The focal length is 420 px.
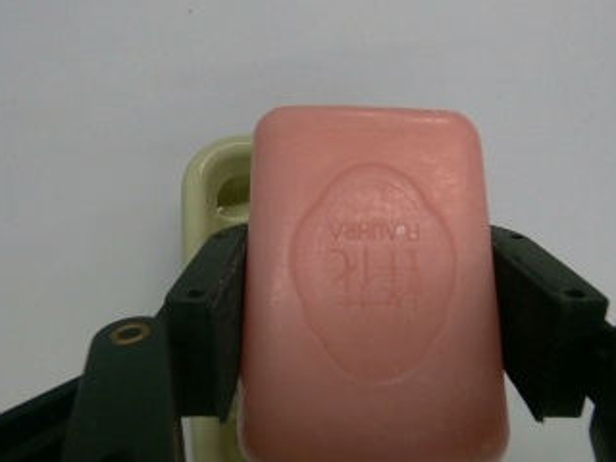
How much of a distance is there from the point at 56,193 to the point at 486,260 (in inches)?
6.92

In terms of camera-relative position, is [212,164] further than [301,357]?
Yes

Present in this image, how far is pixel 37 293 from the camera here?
165 millimetres

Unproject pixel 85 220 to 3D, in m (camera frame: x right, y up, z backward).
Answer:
(-0.093, 0.004, -0.177)

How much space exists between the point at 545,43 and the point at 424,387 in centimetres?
22.9

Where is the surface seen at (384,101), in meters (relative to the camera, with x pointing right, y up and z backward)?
(0.038, 0.065, -0.207)

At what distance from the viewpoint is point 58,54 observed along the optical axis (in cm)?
21.0

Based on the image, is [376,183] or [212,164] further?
[212,164]

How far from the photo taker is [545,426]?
15.2 centimetres

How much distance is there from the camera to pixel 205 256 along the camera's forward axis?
3.23 inches

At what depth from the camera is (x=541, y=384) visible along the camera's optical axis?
2.81 inches

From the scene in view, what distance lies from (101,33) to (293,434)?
22.4cm

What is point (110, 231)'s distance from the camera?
17.6cm

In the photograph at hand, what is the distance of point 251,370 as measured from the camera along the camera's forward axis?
0.253 ft

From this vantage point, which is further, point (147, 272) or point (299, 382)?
point (147, 272)

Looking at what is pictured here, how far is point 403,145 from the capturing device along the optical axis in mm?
86

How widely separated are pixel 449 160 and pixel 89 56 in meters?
0.200

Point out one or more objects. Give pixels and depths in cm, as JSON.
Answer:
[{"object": "pale cream soap dish", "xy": [214, 193], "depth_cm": 15.6}]
